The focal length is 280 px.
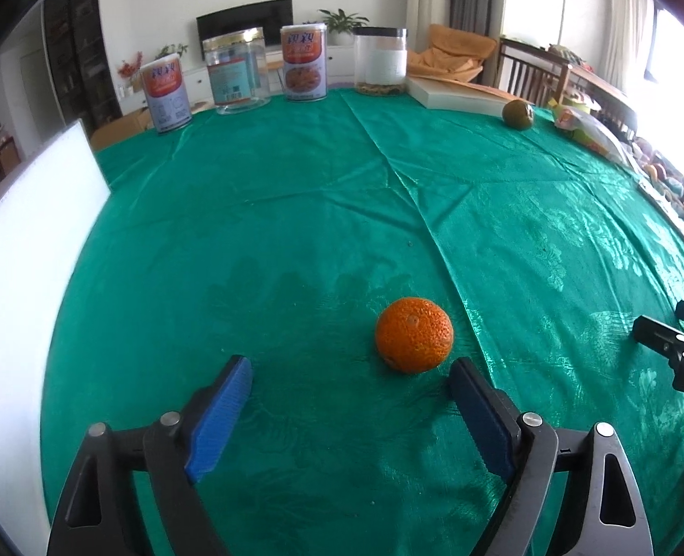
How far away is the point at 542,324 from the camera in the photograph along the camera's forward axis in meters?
0.125

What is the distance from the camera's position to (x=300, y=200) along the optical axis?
0.191m

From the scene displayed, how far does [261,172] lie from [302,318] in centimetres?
14.5

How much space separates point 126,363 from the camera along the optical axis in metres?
0.116

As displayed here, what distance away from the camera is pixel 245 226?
0.176 m

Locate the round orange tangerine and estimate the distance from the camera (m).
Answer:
[413,335], 0.103 m

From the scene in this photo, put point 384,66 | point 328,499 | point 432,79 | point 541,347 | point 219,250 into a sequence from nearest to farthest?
point 328,499, point 541,347, point 219,250, point 384,66, point 432,79

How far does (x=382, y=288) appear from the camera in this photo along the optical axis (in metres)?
0.143

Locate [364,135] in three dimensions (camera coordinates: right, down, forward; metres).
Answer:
(0.022, -0.144, 0.261)

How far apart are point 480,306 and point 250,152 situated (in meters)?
0.237

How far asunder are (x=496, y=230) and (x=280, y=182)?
0.162 metres

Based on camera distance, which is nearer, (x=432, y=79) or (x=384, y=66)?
(x=384, y=66)

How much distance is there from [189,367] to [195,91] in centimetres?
280.4

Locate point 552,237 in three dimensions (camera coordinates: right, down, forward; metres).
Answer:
(0.157, -0.031, 0.168)

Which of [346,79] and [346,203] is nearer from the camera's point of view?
[346,203]

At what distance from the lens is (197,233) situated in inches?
6.87

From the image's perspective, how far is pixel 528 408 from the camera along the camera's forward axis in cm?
9.8

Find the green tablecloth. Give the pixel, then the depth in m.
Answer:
(306, 219), 0.178 m

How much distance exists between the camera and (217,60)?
0.278 m
